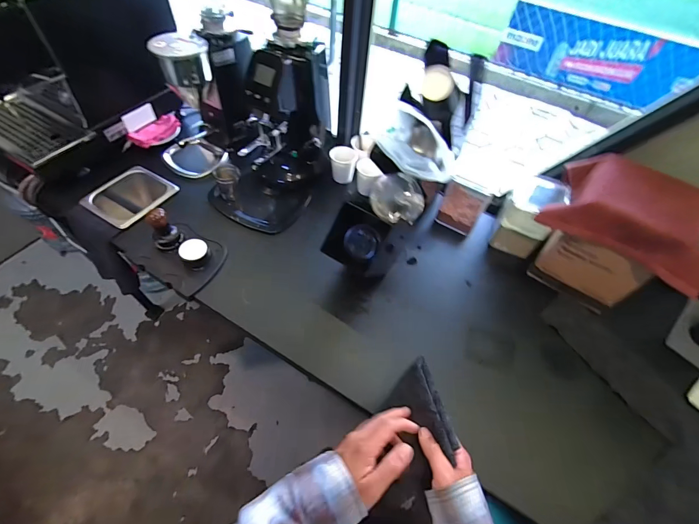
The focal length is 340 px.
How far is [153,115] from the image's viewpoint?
101.3cm

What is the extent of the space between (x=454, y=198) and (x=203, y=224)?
0.640 metres

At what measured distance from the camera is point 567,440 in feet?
1.972

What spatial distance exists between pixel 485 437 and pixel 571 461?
0.144m

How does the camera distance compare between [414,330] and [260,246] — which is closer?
[414,330]

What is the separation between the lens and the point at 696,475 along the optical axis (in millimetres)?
572

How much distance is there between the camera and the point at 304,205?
90.3 centimetres

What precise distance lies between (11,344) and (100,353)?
1.313 feet

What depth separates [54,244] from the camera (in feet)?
6.298

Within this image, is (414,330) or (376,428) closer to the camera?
(376,428)

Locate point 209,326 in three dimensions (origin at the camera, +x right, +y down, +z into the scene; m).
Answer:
(-0.684, 0.313, 1.647)

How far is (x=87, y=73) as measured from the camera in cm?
84.2

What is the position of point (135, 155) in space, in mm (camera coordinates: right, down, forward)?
(-628, -314, 986)

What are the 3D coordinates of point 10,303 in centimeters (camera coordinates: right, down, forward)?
(-169.8, 20.9, 168.7)

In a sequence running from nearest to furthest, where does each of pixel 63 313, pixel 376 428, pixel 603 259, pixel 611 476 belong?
pixel 376 428
pixel 611 476
pixel 603 259
pixel 63 313

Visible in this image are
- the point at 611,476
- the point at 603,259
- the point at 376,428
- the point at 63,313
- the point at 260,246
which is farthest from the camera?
the point at 63,313

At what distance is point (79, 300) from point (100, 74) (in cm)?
133.2

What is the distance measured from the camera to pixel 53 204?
0.912 metres

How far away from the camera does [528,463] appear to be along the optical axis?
0.580 metres

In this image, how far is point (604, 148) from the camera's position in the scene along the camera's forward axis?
695 millimetres

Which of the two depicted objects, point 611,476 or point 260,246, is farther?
point 260,246

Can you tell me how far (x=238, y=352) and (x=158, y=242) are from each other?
0.935 meters

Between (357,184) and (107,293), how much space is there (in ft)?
5.236
